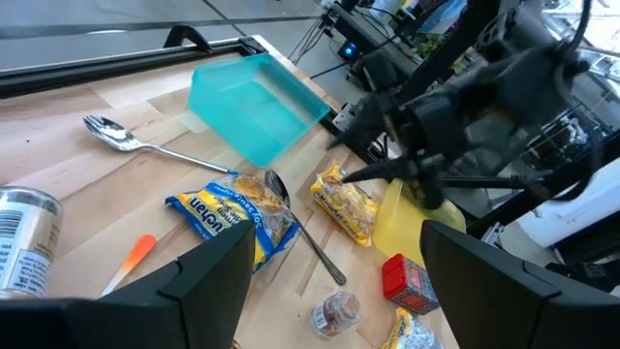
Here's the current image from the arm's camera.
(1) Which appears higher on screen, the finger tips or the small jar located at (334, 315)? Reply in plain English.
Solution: In the image, the finger tips appear higher than the small jar located at (334, 315).
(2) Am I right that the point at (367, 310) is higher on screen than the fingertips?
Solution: No.
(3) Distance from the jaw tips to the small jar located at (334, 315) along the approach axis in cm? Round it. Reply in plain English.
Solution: The approach-axis offset between the TCP and the small jar located at (334, 315) is 19 cm.
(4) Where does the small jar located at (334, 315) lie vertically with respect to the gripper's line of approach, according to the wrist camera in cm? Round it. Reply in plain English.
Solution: Aligning the fingers with the small jar located at (334, 315), as seen in the wrist camera, takes a vertical move of 22 cm down.
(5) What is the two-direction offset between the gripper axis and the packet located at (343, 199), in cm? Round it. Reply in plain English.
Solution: The in-plane displacement from the gripper axis to the packet located at (343, 199) amounts to 4 cm right and 16 cm down.
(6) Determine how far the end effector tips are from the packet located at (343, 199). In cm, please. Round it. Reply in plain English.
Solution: The gap between the jaw tips and the packet located at (343, 199) is about 43 cm.
